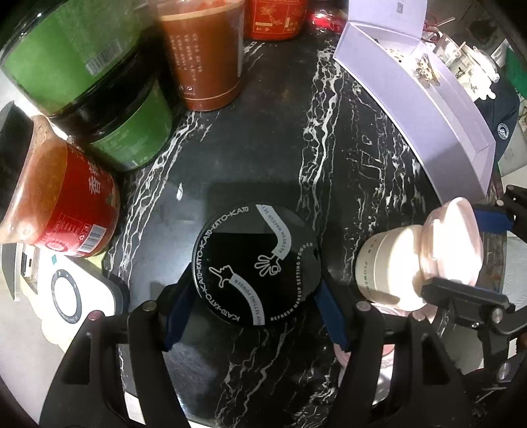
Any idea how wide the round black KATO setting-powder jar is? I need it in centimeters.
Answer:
Just about 6.5 centimeters.
